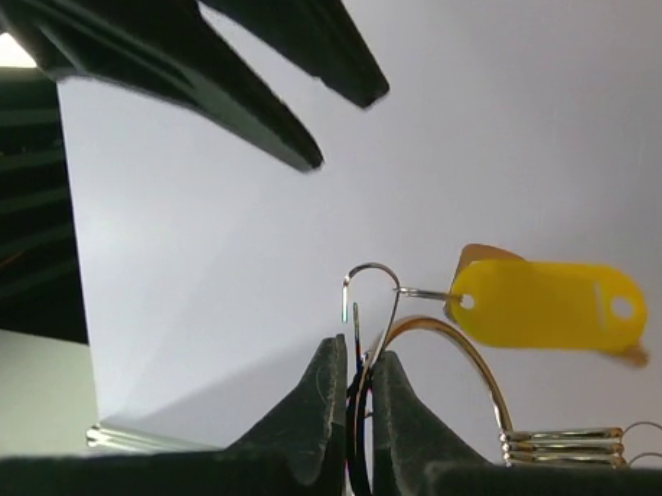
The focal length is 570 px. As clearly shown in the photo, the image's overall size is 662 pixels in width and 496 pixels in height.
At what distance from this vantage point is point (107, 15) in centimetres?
11.3

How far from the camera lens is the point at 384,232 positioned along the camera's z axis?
2.431 feet

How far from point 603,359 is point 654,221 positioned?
0.183m

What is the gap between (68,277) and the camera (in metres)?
2.471

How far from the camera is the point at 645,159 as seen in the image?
2.012 feet

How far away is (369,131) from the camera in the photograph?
2.341 ft

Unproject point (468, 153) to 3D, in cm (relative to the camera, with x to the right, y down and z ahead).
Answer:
(16.6, -11.4, 68.0)

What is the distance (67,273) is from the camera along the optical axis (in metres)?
2.461

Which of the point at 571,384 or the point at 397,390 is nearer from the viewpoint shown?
the point at 397,390

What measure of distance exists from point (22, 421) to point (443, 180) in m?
1.331

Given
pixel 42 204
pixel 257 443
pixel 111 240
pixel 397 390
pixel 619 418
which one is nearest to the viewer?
pixel 257 443

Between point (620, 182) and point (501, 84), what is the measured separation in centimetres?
17.7

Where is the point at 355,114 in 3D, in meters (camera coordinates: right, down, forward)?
(0.032, -0.166, 0.714)

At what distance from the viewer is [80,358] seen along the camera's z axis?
178.6 centimetres

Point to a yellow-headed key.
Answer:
(544,304)

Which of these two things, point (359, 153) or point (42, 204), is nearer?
point (359, 153)

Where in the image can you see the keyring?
(558, 440)

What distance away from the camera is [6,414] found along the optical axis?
1512 millimetres

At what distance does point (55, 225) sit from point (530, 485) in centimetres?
261.6
